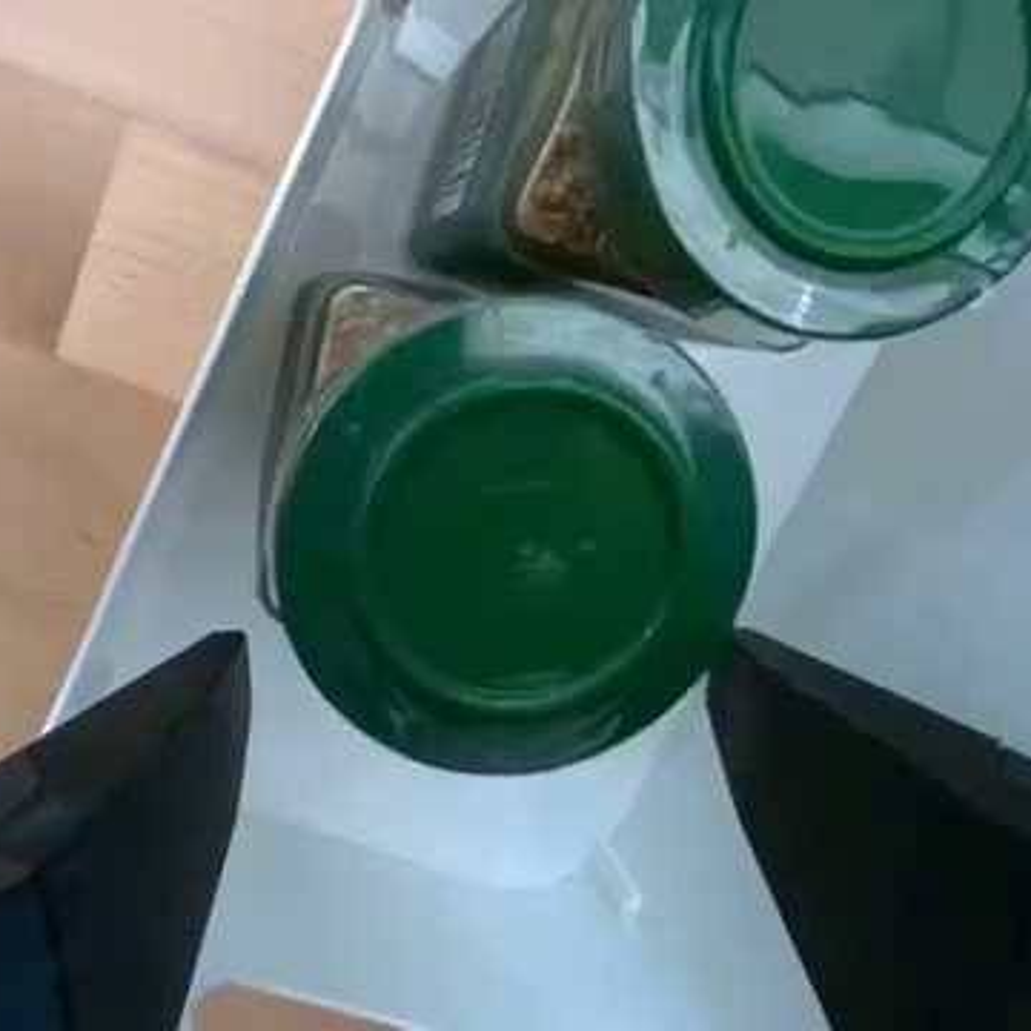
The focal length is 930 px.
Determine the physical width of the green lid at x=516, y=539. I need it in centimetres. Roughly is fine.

5 centimeters

